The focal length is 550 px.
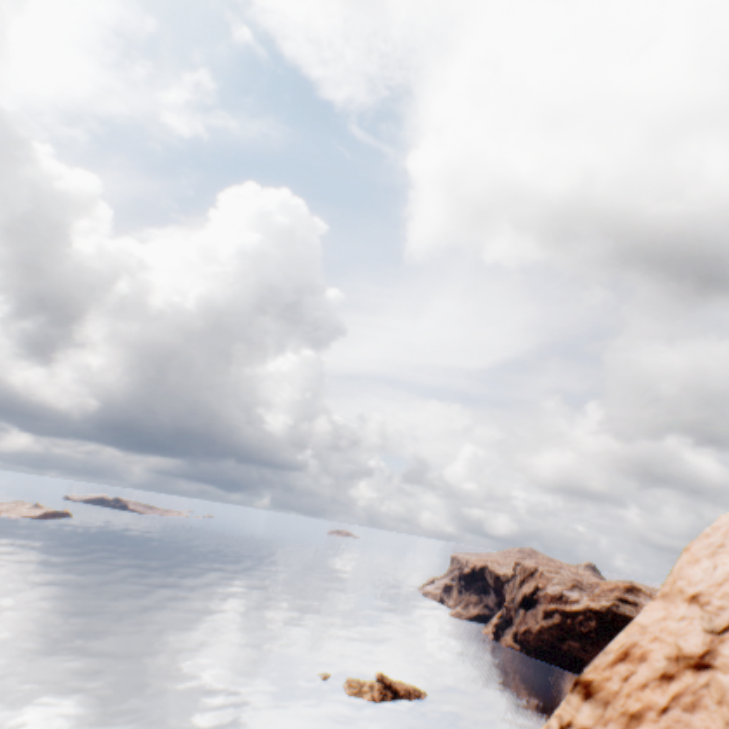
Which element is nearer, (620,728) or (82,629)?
(620,728)

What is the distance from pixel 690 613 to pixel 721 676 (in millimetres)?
5456

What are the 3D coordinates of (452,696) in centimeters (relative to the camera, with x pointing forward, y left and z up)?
(7099, -1182, -4290)

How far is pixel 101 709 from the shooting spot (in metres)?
54.2

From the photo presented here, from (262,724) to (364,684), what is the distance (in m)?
17.1

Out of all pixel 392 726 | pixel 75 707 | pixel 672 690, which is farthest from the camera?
pixel 392 726

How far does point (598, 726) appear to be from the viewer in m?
42.6

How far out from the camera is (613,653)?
4507 cm

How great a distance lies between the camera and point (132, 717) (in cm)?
5321

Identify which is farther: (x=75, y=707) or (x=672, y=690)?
(x=75, y=707)

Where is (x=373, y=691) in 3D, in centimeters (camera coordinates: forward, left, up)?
(6723, -151, -3955)

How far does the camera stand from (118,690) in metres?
59.1

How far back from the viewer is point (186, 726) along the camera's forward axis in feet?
173

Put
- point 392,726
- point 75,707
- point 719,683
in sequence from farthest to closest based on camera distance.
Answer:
point 392,726
point 75,707
point 719,683

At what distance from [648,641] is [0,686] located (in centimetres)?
5955

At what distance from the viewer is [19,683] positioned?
57573 mm

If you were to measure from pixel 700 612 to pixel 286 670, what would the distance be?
51008 mm

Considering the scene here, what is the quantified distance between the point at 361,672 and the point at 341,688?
7588 mm

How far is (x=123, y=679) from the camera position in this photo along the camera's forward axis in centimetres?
6203

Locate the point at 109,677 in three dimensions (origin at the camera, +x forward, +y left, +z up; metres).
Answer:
(61.98, 26.76, -33.70)

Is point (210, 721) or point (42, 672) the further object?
point (42, 672)

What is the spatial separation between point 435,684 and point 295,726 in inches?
1035

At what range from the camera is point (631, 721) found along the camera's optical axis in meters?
40.7
